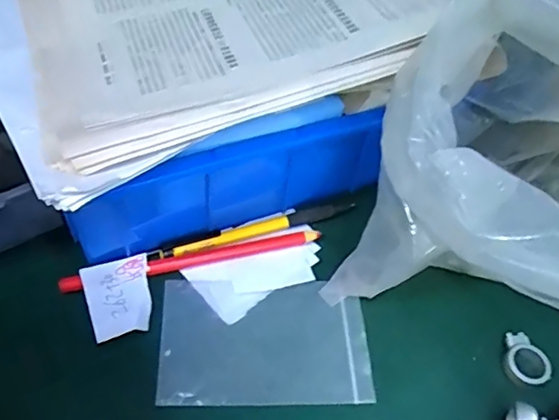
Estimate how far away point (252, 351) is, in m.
0.329
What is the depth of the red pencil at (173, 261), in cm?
35.7
